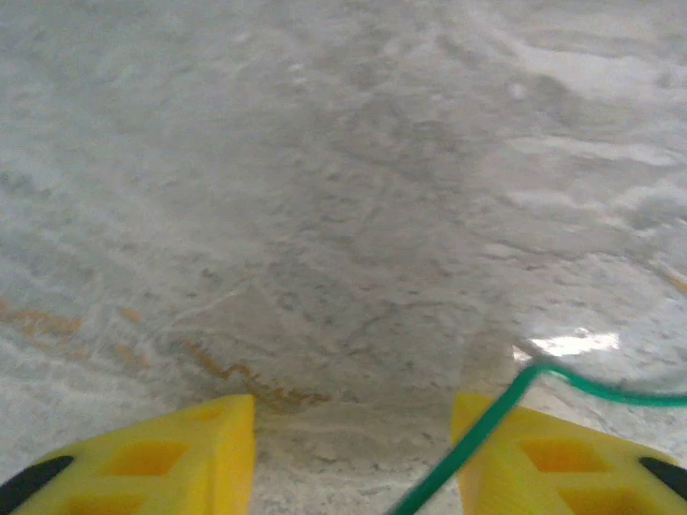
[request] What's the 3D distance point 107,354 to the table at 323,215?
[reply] Around 55 millimeters.
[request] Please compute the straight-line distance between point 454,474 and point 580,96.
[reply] Best guess: 84 millimeters.
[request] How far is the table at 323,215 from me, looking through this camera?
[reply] 83 millimeters, roughly.
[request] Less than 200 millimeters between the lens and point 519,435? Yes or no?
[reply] yes
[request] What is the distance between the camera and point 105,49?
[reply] It's roughly 75 millimeters from the lens.
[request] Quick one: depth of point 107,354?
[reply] 89 millimeters.
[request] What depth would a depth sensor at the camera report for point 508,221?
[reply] 83 millimeters.
